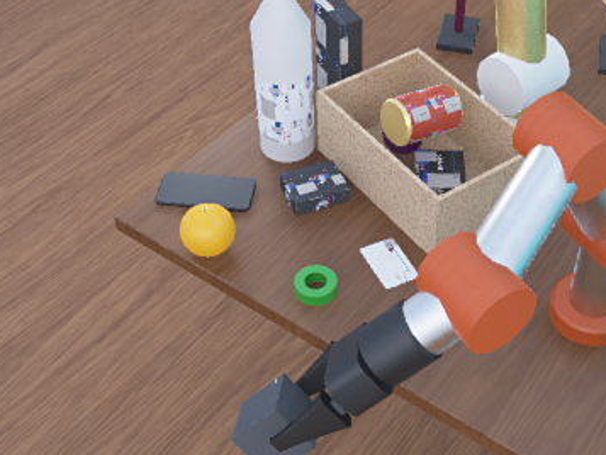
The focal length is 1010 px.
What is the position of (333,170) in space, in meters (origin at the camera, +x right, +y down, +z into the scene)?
(0.048, -0.088, 1.570)

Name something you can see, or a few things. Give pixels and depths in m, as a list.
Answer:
- box (336,39): 1.618 m
- phone (206,190): 1.578 m

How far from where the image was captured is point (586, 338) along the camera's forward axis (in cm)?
133.5

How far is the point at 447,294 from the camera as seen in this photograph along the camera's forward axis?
100.3 centimetres

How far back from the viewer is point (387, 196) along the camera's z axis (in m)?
1.51

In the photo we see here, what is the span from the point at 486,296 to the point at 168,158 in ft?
6.29

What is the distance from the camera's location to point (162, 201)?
1566mm

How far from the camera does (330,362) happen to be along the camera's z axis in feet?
3.58

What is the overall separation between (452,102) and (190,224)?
435 millimetres

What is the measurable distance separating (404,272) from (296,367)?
2.905 feet

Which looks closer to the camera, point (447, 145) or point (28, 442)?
point (447, 145)

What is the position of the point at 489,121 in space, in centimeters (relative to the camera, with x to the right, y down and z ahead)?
(28.8, -16.4, 153.6)

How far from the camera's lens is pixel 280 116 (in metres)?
1.56

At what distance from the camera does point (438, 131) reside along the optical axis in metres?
1.53

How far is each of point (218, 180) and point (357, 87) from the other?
0.864 ft

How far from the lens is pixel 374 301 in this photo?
4.661 ft
